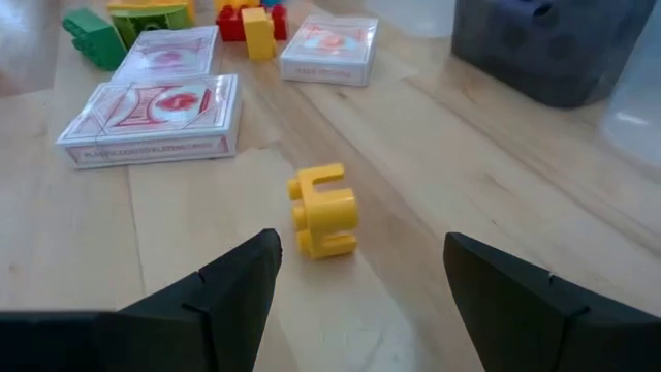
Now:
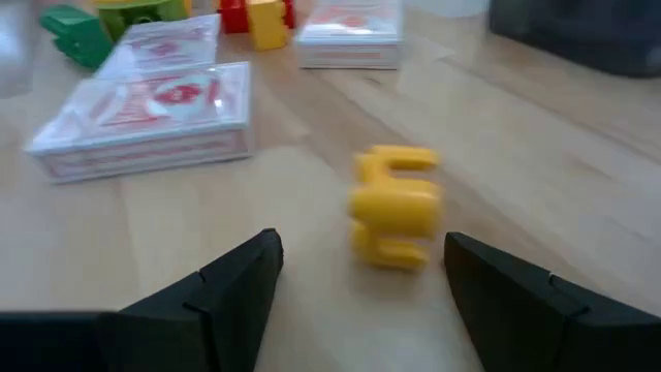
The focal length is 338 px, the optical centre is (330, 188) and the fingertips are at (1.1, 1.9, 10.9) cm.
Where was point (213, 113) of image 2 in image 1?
[203, 120]
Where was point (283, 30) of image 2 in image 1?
[273, 43]
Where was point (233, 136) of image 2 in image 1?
[219, 140]
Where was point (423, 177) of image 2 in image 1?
[348, 185]
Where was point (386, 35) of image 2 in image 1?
[357, 57]
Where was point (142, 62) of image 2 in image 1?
[149, 69]
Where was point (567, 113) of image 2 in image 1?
[493, 134]
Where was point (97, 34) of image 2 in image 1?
[111, 40]
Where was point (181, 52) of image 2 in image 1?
[182, 61]
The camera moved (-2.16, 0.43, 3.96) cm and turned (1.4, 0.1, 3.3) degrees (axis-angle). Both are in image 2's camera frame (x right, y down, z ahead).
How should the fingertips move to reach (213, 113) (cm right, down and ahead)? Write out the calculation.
Match in image 1: (203, 120)
Lens distortion: small
With the camera's turn undone = (203, 120) rotated by (-1.4, -0.1, -3.3) degrees = (199, 136)
Parallax in y = 136 - 113 = 23 px
Pixels from centre = 136 - 188 = -52 px
Depth = (focal length * move down - pixels from centre * move ahead) / parallax = (338 * 0.43 - (-52) * 3.96) / 23 = (145.34 - (-205.92)) / 23 = 351.26 / 23 = 15.3 cm
Right of the camera = (x - centre x) * depth / focal length = (213 - 330) * 15.3 / 338 = -5.3 cm
Down from the camera = (y - centre y) * depth / focal length = (113 - 188) * 15.3 / 338 = -3.4 cm
From the fingertips = (right, down, depth) - fingertips = (-5.3, -3.4, 15.3) - (1.1, 1.9, 10.9) = (-6.4, -5.3, 4.4) cm
Would closing now pinch that exact spot? no
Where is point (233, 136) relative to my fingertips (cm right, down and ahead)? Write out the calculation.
Match in image 1: (219, 140)
Lens distortion: small
With the camera's turn undone = (219, 140) rotated by (-1.4, -0.1, -3.3) degrees = (216, 155)
Parallax in y = 155 - 136 = 19 px
Pixels from centre = 155 - 188 = -33 px
Depth = (focal length * move down - pixels from centre * move ahead) / parallax = (338 * 0.43 - (-33) * 3.96) / 19 = (145.34 - (-130.68)) / 19 = 276.02 / 19 = 14.5 cm
Right of the camera = (x - centre x) * depth / focal length = (233 - 330) * 14.5 / 338 = -4.2 cm
Down from the camera = (y - centre y) * depth / focal length = (136 - 188) * 14.5 / 338 = -2.2 cm
From the fingertips = (right, down, depth) - fingertips = (-4.2, -2.2, 14.5) - (1.1, 1.9, 10.9) = (-5.3, -4.1, 3.6) cm
Would closing now pinch that exact spot? no
